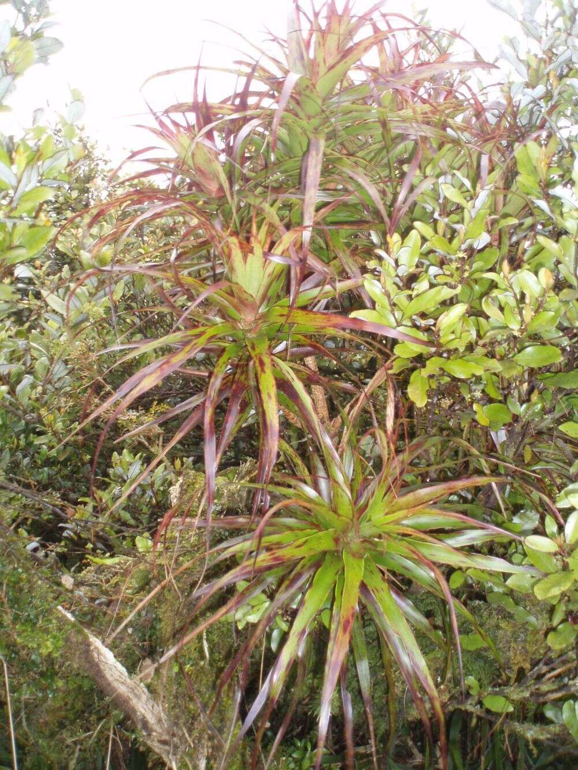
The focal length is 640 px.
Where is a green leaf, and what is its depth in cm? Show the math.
Position in the image: (428, 300)
Opposite edges: (403, 313), (455, 289)
Span in pixels = √((455 - 403)² + (313 - 289)²) = 57 px
Physical span ≈ 8.6 cm
Depth = focal length · physical span / span in pixels = 640 · 8.6 / 57 = 96.6 cm
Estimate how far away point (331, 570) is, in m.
1.053
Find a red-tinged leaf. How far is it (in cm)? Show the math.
Position in the image: (404, 642)
Opposite edges: (369, 561), (445, 755)
Span in pixels = √((445 - 369)² + (755 - 561)²) = 208 px
Physical span ≈ 33.0 cm
Depth = focal length · physical span / span in pixels = 640 · 33.0 / 208 = 101.5 cm
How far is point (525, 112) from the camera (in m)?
1.215
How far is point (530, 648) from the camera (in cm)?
121.7
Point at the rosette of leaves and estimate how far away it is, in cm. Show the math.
Position in the image: (235, 345)
Opposite edges: (117, 504), (316, 261)
Span in pixels = √((316 - 117)² + (504 - 261)²) = 314 px
Physical span ≈ 49.7 cm
Depth = focal length · physical span / span in pixels = 640 · 49.7 / 314 = 101.3 cm
